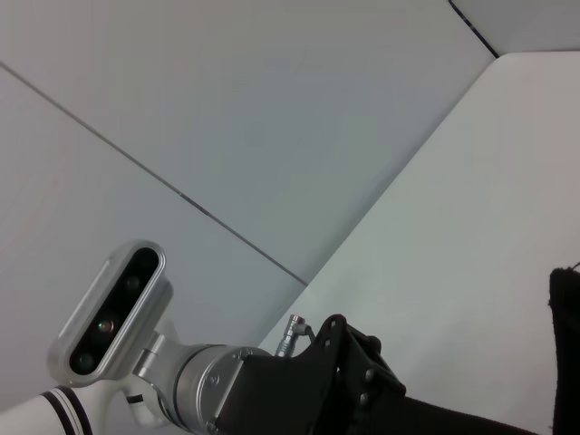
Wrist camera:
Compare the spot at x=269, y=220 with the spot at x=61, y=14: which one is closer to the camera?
The spot at x=61, y=14.
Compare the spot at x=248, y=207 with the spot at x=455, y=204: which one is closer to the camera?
The spot at x=455, y=204.
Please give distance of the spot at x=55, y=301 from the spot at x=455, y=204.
Approximately 47.7 cm.
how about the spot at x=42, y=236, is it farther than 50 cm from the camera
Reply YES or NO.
YES.
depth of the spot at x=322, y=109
Approximately 68.8 cm.
